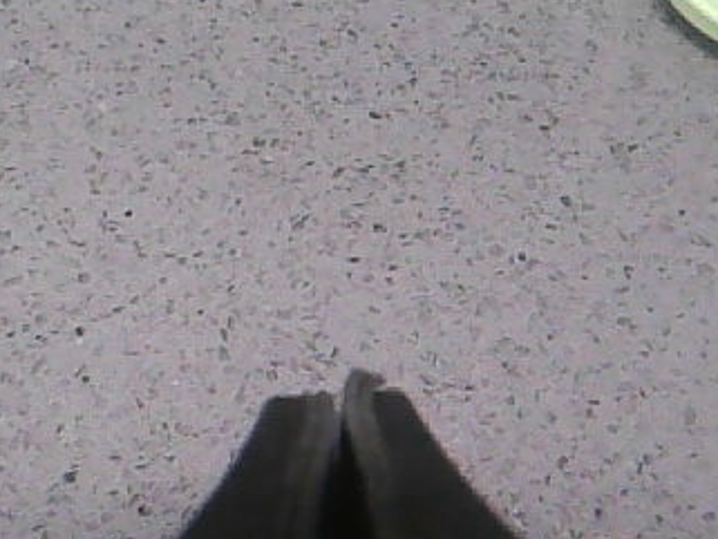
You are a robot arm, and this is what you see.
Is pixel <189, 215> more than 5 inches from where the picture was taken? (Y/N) Y.
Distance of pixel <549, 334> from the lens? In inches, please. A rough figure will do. 10
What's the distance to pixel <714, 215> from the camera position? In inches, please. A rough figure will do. 11
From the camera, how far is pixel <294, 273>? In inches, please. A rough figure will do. 10
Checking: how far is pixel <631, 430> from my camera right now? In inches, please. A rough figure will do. 10
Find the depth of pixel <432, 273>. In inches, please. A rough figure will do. 10
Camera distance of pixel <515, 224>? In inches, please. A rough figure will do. 11
